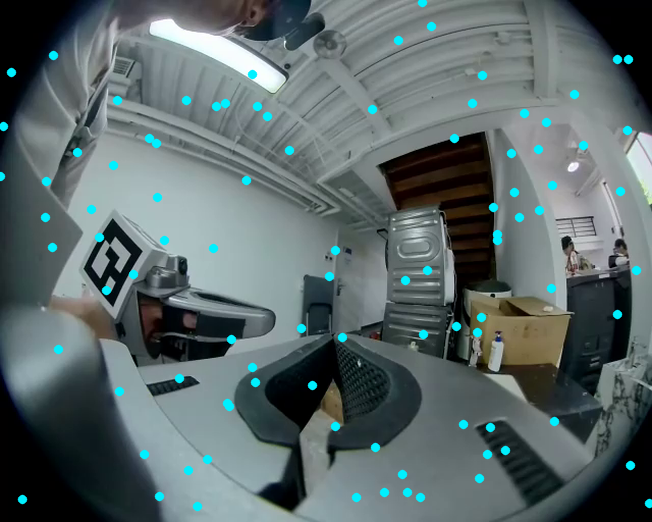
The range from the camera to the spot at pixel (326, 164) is 1.87 m.
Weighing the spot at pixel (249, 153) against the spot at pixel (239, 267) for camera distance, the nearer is the spot at pixel (249, 153).
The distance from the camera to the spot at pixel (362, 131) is 1.35 m.
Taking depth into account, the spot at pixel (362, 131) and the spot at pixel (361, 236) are 2.45 m apart.
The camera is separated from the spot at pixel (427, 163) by 1.40 m.
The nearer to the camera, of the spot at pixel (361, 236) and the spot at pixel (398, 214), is the spot at pixel (398, 214).
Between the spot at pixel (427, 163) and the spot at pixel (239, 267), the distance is 2.48 m.
